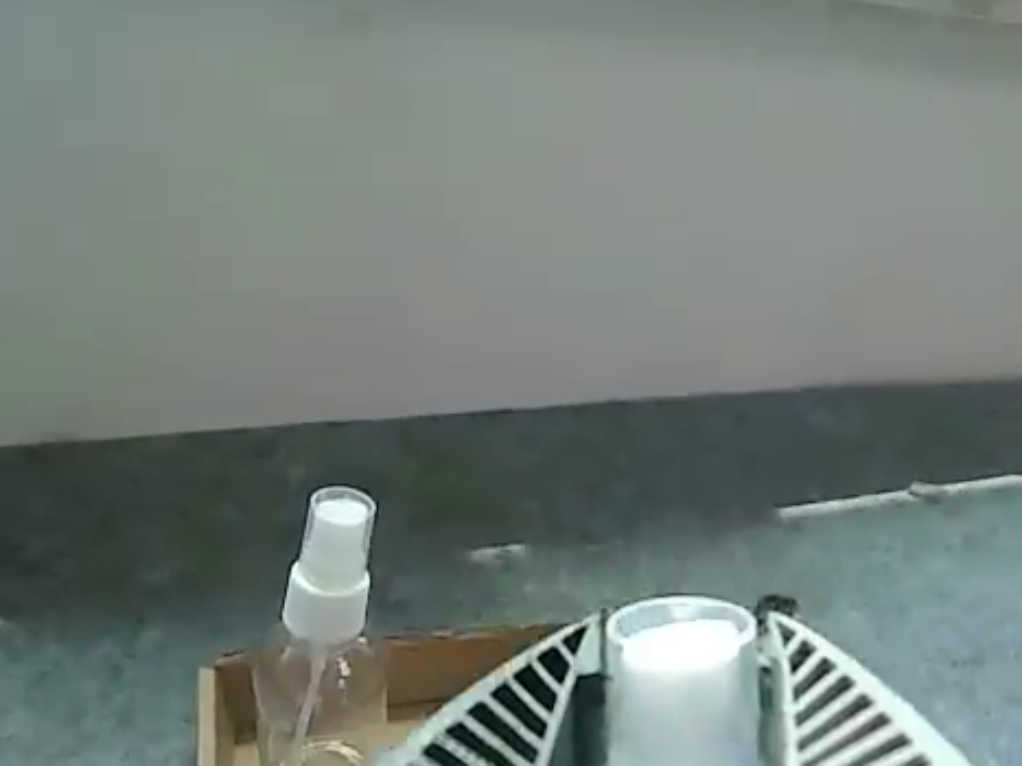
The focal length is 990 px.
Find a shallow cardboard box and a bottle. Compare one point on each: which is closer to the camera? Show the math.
Shallow cardboard box: pixel (436, 666), depth ≈ 38.9 cm
Bottle: pixel (318, 675), depth ≈ 30.0 cm
Depths: 30.0 < 38.9
Closer: bottle
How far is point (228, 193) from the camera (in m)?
0.398
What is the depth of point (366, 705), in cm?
31.9
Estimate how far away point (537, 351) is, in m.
0.520
